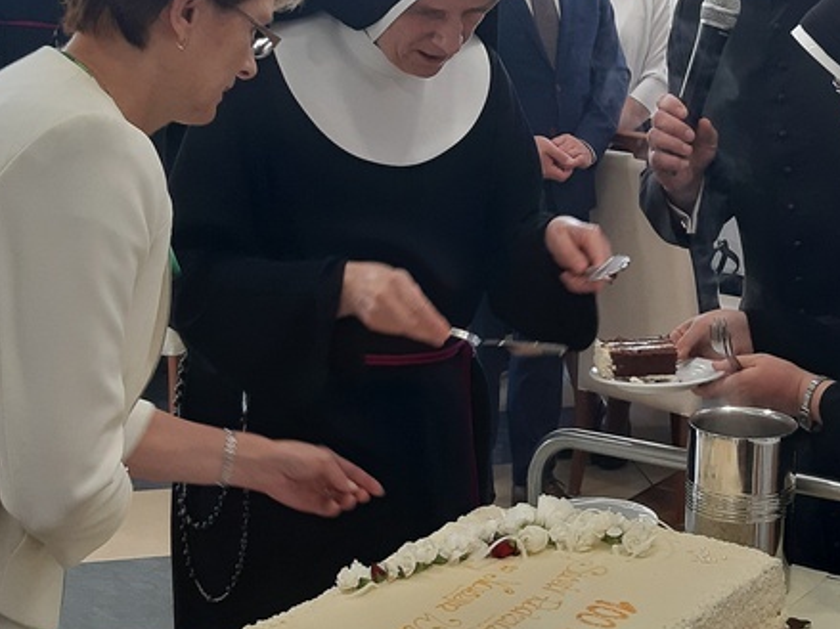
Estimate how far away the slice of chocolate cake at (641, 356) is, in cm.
247.1
